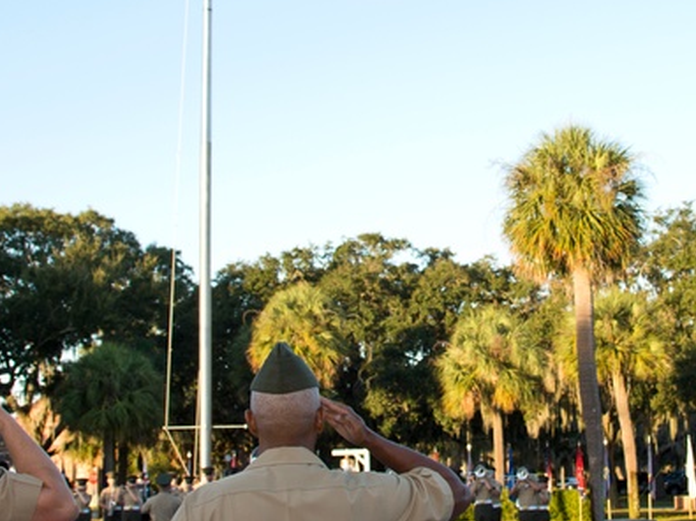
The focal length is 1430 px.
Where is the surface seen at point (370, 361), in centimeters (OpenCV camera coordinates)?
(111, 470, 6701)

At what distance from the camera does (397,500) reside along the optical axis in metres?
4.31

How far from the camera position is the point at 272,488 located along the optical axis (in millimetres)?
4181

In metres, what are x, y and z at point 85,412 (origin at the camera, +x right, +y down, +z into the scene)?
(-9.29, 5.39, 52.28)

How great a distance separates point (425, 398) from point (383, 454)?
200 ft

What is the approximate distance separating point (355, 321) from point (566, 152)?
34882mm

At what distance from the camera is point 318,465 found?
4.32 m

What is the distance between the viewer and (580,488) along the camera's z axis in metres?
49.9

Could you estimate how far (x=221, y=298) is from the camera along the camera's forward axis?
69.3 meters

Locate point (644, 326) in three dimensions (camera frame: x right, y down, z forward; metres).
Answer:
(10.09, 2.26, 48.25)

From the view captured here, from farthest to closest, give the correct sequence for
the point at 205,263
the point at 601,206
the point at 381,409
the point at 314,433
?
the point at 381,409 → the point at 601,206 → the point at 205,263 → the point at 314,433

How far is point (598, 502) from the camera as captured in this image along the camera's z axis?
103 feet

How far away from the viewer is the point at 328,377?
5303cm

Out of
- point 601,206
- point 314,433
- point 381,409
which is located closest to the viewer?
point 314,433

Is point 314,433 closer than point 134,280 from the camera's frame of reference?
Yes

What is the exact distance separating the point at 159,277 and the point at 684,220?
85.4 ft

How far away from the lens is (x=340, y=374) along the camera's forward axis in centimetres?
6672

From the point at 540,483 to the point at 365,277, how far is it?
4585 centimetres

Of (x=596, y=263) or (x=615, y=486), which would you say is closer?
(x=596, y=263)

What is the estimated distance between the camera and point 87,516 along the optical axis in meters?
28.3

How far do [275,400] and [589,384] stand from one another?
29345 millimetres

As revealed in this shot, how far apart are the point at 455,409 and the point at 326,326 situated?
5.44 metres

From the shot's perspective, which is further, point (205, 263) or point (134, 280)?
point (134, 280)
